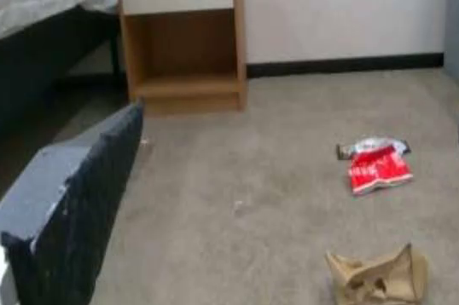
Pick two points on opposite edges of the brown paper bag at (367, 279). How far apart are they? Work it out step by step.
Actual size ≈ 16.9 cm
Opposite edges: (333, 283), (427, 274)
Size in pixels = sqrt((427 - 333)^2 + (283 - 274)^2) = 94 px
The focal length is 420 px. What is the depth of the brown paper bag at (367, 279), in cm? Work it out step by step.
Depth = focal length * actual size / size in pixels = 420 * 16.9 / 94 = 75.5 cm
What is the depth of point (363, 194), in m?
1.017
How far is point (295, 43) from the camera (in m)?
1.760
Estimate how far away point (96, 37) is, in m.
1.456
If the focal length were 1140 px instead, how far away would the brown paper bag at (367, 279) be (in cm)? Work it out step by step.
Depth = focal length * actual size / size in pixels = 1140 * 16.9 / 94 = 205.0 cm
